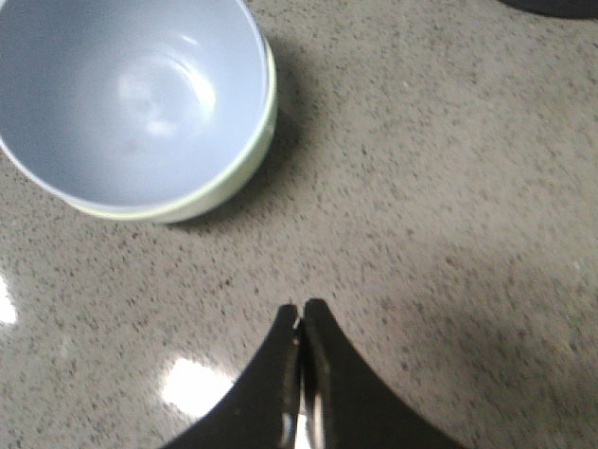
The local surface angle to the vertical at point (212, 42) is 34°.
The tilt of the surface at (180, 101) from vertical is 63°.
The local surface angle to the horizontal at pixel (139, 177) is 36°.
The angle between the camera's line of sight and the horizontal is 68°.
